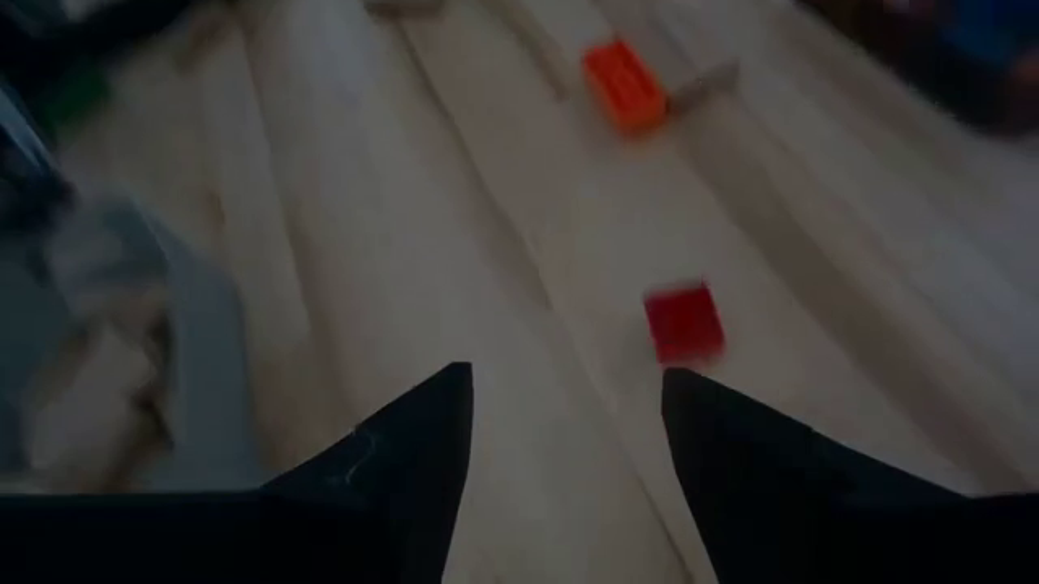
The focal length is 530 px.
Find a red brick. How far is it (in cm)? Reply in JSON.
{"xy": [685, 322], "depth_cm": 25.0}
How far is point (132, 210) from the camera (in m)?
0.29
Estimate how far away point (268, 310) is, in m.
0.34
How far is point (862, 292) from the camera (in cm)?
26.0
